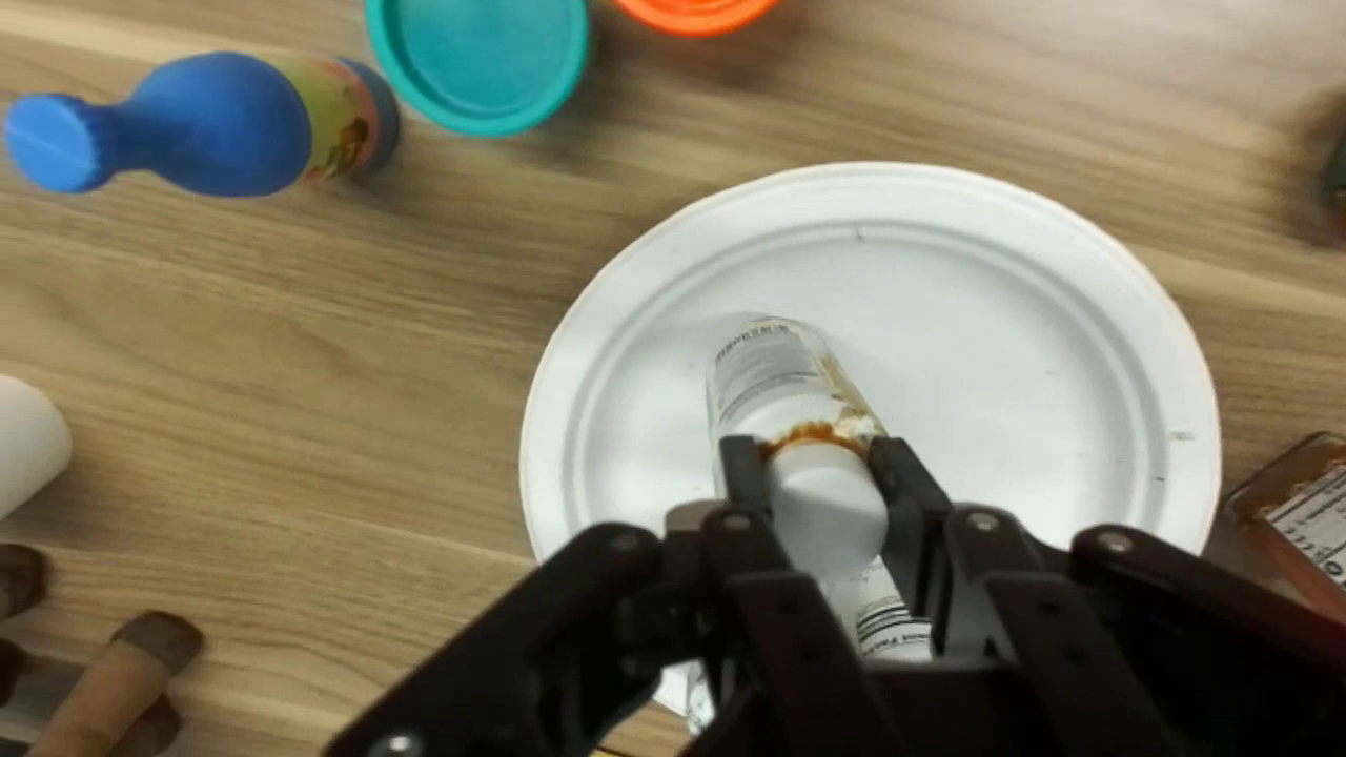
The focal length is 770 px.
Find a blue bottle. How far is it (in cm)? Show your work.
Position in the image: (240, 124)
Edges: (200, 56), (200, 192)
Span in the image = 192 - 56 = 136 px
Actual span ≈ 3.0 cm
Depth = focal length × actual span / span in the image = 770 × 3.0 / 136 = 17.0 cm
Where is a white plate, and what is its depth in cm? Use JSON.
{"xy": [1006, 332], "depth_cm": 23.8}
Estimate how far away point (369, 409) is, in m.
0.277
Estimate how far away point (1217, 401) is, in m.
0.246
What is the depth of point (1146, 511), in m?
0.243
